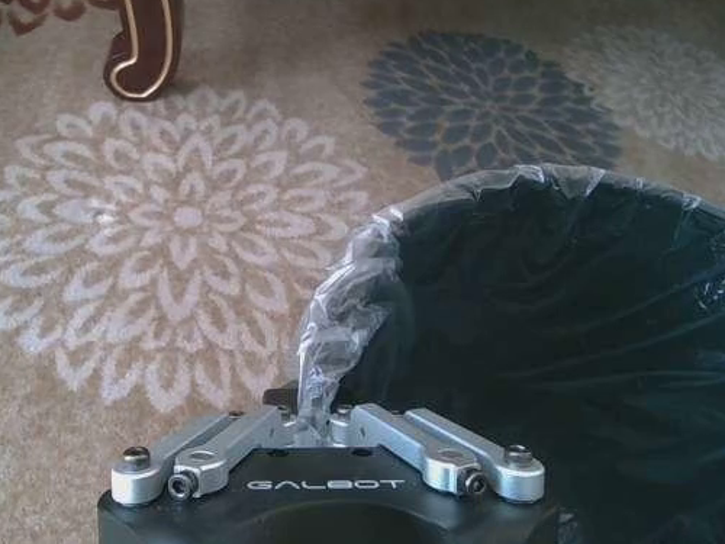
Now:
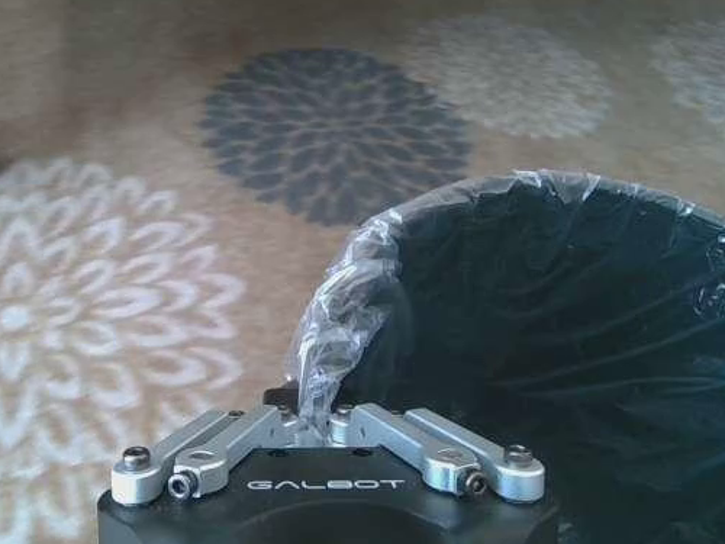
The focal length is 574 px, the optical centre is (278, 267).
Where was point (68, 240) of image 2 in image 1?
[239, 162]
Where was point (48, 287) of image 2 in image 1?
[218, 198]
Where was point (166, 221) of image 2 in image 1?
[325, 162]
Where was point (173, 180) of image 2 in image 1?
[335, 128]
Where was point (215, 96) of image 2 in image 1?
[380, 61]
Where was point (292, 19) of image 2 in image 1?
[459, 3]
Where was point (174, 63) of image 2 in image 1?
[346, 25]
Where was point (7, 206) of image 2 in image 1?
[189, 123]
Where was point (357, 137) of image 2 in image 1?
[510, 122]
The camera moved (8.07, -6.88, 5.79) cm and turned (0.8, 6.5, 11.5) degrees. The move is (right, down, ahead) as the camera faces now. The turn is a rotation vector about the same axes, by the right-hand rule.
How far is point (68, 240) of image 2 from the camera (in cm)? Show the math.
Match in image 1: (239, 162)
Lens distortion: small
Without the rotation = (239, 162) rotated by (-0.8, -6.5, -11.5) degrees = (154, 185)
Shift in x = 154 - 68 = 86 px
Pixels from centre = 154 - 278 = -124 px
Depth = (focal length × move right - pixels from centre × move ahead) / shift = (574 × 8.07 - (-124) × 5.79) / 86 = (4632.18 - (-717.96)) / 86 = 5350.14 / 86 = 62.2 cm
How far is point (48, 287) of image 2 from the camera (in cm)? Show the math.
Match in image 1: (218, 198)
Lens distortion: small
Without the rotation = (218, 198) rotated by (-0.8, -6.5, -11.5) degrees = (140, 225)
Shift in x = 140 - 48 = 92 px
Pixels from centre = 140 - 278 = -138 px
Depth = (focal length × move right - pixels from centre × move ahead) / shift = (574 × 8.07 - (-138) × 5.79) / 92 = (4632.18 - (-799.02)) / 92 = 5431.2 / 92 = 59.0 cm
